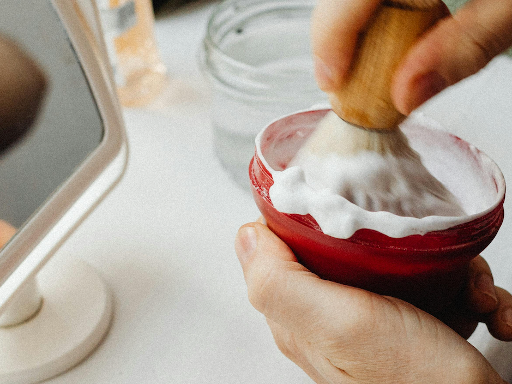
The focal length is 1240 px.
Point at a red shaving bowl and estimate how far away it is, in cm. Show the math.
Position in the image: (372, 249)
Opposite edges: (247, 173), (468, 273)
Size in the image = √((468 − 247)² + (273 − 173)²) = 243 px
Physical size ≈ 10.4 cm
Depth = focal length × physical size ÷ size in the image = 1240 × 10.4 ÷ 243 = 53.1 cm
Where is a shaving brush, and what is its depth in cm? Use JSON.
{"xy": [374, 118], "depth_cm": 53.9}
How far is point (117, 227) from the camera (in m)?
0.679
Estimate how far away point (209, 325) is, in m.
0.620
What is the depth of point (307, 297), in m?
0.535
